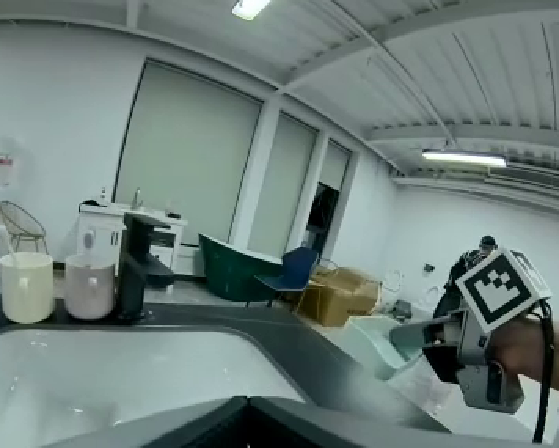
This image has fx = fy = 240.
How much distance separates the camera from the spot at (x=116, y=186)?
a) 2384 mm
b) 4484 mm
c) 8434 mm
a) 2384 mm
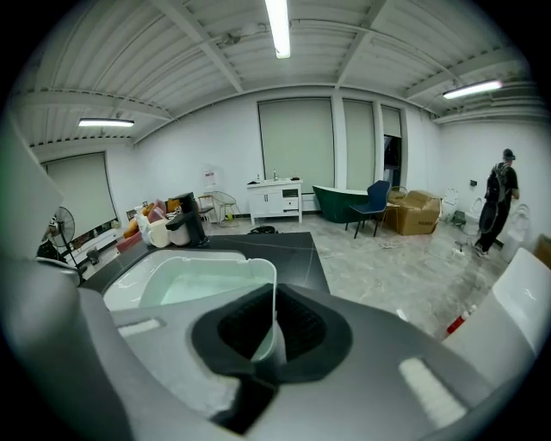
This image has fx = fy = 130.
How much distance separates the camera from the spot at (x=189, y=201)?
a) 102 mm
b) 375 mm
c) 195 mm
b) 375 mm
